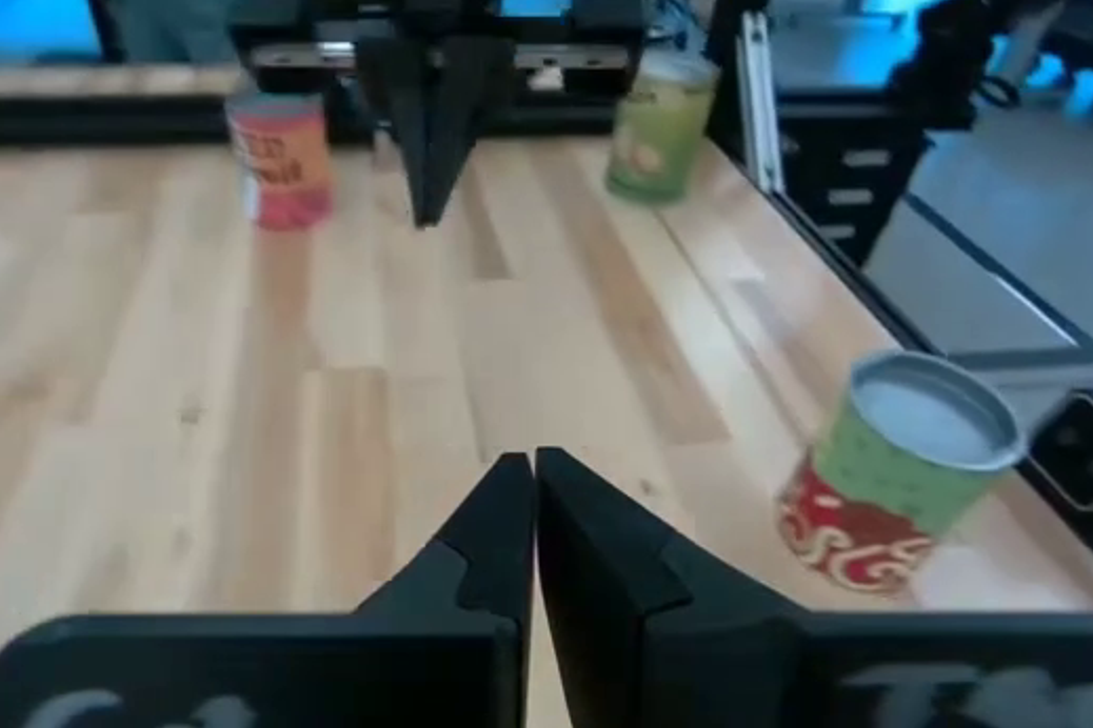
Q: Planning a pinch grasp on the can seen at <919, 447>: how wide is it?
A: 0.056 metres.
